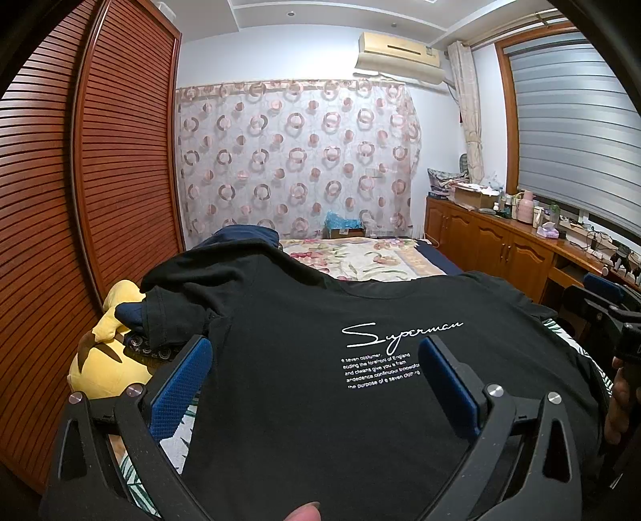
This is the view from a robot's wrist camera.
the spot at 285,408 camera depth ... 0.212m
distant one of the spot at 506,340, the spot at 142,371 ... the spot at 142,371
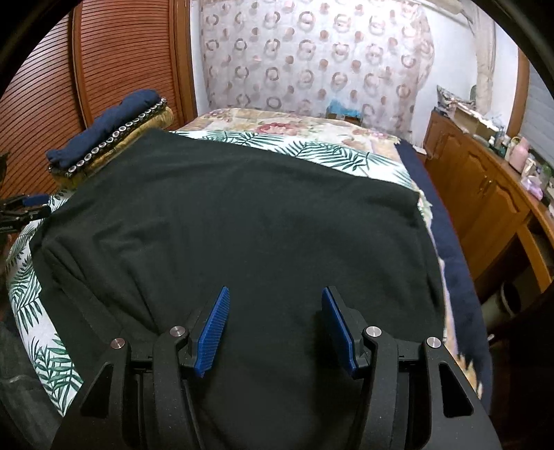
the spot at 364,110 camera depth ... 1.708m
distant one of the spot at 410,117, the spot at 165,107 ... the spot at 410,117
